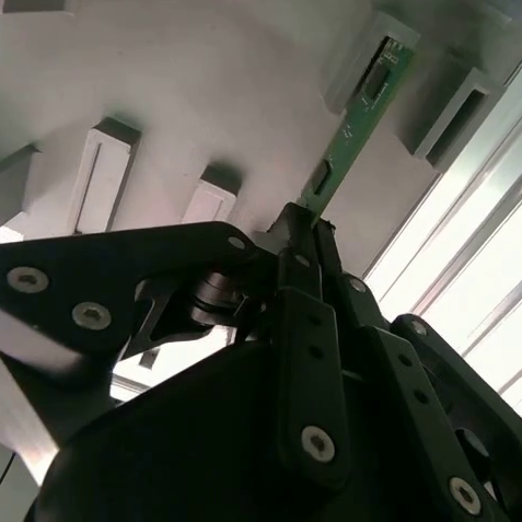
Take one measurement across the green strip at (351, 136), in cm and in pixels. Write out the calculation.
True size ≈ 6.4 cm
Edges: (312, 210), (401, 45)
Size in pixels = √((401 − 312)² + (210 − 45)²) = 187 px
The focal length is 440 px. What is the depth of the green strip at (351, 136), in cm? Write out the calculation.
Distance from the camera = focal length × true size / size in pixels = 440 × 6.4 / 187 = 15.1 cm
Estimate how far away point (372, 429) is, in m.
0.08
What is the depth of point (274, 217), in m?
0.20
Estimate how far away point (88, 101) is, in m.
0.18
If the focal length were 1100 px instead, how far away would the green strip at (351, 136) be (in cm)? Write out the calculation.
Distance from the camera = focal length × true size / size in pixels = 1100 × 6.4 / 187 = 37.6 cm
